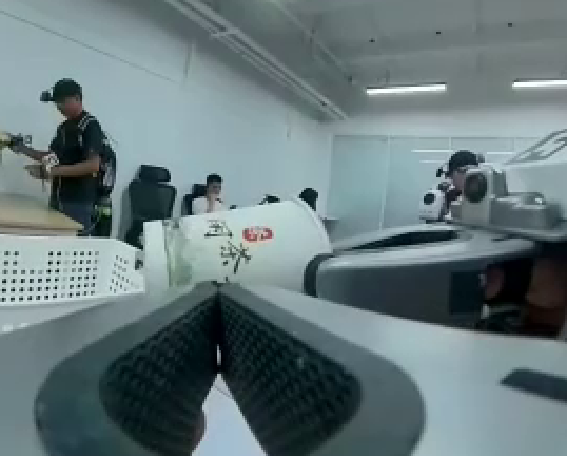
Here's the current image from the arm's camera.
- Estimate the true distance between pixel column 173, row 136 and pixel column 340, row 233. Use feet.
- roughly 12.7 feet
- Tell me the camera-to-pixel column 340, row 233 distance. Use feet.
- roughly 20.4 feet
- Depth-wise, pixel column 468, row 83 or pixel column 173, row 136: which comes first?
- pixel column 173, row 136
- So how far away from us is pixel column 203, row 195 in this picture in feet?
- roughly 12.2 feet
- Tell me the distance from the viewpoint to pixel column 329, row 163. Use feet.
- roughly 20.7 feet
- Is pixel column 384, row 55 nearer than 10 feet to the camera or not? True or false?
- false
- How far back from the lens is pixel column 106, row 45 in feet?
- roughly 7.6 feet
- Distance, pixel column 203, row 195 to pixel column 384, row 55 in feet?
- roughly 12.0 feet
